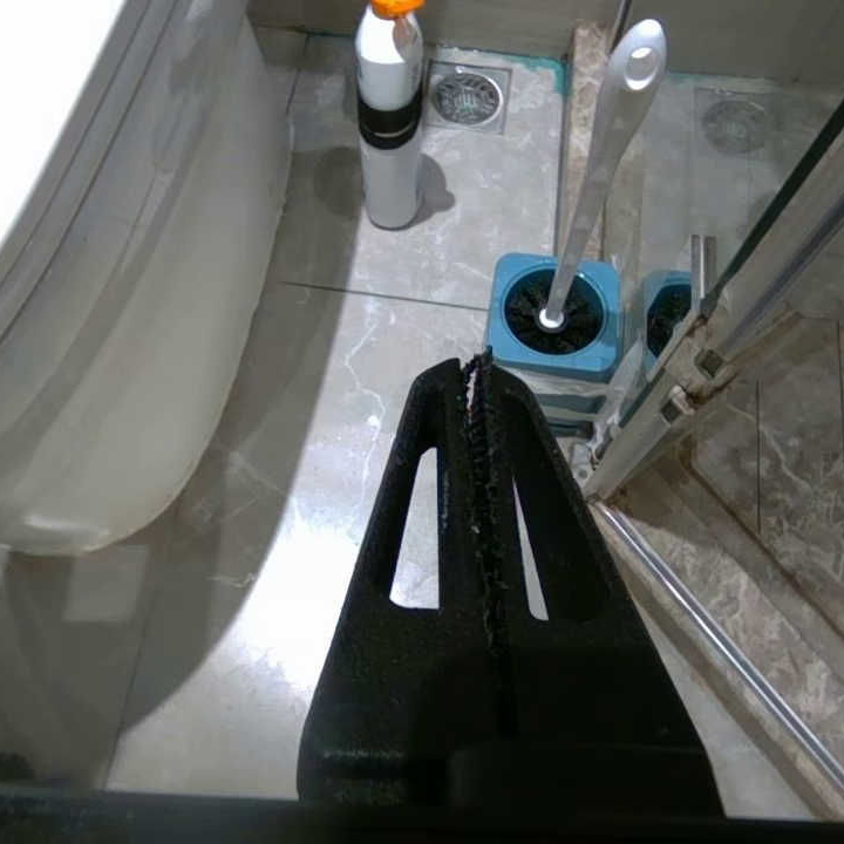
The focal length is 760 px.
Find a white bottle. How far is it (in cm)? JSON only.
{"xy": [392, 45], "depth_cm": 61.6}
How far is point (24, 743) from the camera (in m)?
0.648
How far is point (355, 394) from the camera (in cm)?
75.5
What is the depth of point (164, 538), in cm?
70.8
